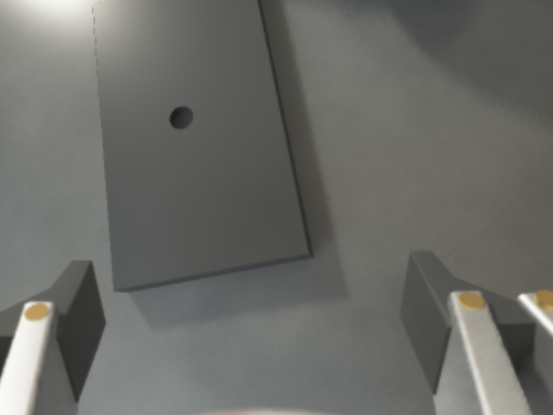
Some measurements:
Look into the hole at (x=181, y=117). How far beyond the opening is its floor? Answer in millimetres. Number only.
4
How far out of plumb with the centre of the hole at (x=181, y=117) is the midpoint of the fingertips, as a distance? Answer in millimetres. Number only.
68
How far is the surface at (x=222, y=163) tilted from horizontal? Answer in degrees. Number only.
0
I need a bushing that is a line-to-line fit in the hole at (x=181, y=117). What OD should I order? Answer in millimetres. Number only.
9
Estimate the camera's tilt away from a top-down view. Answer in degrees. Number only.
15
